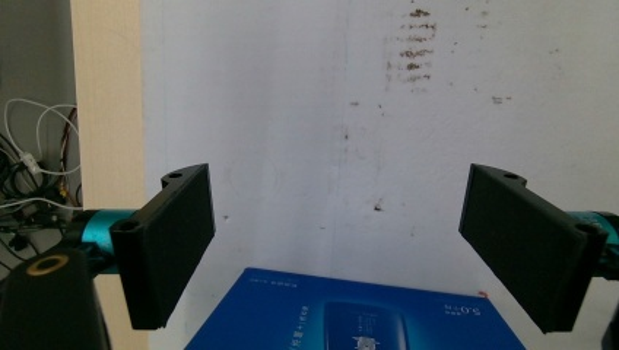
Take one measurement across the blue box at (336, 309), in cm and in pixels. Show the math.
Physical size ~ 25.0 cm
Opposite edges: (216, 309), (494, 309)
Apparent size = 494 - 216 = 278 px
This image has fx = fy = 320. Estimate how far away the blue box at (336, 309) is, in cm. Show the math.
Distance = focal length * physical size / apparent size = 320 * 25.0 / 278 = 28.8 cm
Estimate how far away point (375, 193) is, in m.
0.305
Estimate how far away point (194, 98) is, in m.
0.313
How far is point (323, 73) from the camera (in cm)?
29.4
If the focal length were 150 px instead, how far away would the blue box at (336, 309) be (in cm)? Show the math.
Distance = focal length * physical size / apparent size = 150 * 25.0 / 278 = 13.5 cm
